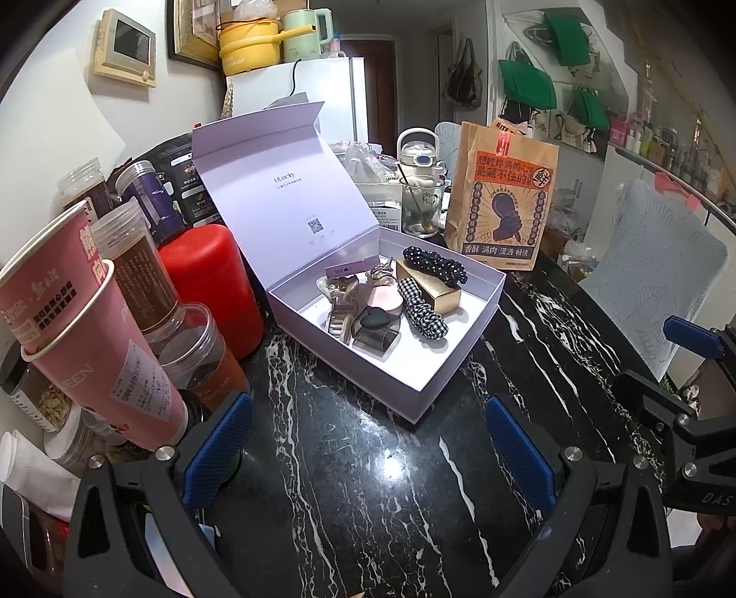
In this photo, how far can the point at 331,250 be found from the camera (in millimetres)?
396

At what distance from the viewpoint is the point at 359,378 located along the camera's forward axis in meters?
0.287

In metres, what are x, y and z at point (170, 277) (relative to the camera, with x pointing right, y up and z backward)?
(-0.191, 0.033, -0.227)

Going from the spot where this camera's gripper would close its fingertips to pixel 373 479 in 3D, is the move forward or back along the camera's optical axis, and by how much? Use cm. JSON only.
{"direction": "forward", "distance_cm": 9.4}

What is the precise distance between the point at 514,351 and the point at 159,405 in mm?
374

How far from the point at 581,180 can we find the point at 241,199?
7.854ft

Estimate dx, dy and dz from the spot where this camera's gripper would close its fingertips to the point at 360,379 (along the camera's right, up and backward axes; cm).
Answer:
(-0.6, -3.6, -15.8)

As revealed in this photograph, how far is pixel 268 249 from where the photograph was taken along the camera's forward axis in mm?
343

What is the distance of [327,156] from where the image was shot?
0.416 m

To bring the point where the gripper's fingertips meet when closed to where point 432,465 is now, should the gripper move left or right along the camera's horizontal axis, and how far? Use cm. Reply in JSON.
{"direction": "right", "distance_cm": 6.2}

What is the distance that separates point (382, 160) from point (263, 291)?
68.4cm

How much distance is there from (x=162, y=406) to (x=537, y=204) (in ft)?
1.714

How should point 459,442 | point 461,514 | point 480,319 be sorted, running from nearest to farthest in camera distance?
point 461,514 < point 459,442 < point 480,319

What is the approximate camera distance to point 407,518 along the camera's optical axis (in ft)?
0.637

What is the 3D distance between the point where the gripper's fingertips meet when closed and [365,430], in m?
0.156

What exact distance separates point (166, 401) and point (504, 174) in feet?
1.548

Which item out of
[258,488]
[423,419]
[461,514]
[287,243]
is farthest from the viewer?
[287,243]

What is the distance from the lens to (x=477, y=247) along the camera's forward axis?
0.423 meters

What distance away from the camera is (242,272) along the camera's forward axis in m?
0.298

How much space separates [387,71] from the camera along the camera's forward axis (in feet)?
9.018

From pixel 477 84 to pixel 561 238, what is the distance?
132.2 cm

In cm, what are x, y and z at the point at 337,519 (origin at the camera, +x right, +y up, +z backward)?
(-2.6, -18.0, -19.6)

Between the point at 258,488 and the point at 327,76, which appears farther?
the point at 327,76

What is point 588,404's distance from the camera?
9.86 inches

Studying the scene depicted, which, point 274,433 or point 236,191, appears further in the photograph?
point 236,191

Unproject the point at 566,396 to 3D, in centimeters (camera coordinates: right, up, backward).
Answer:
(23.9, -10.1, -26.5)

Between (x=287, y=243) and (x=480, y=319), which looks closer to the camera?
(x=480, y=319)
